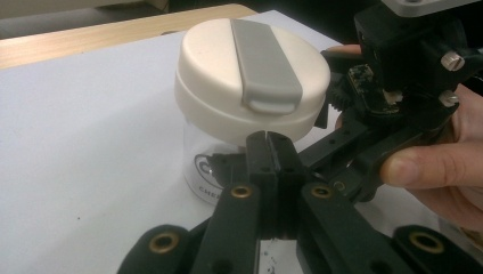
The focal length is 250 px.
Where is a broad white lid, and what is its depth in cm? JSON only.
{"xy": [254, 73], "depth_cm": 10.8}
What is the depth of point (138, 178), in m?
0.193
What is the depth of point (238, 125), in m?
0.092
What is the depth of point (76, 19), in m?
1.647
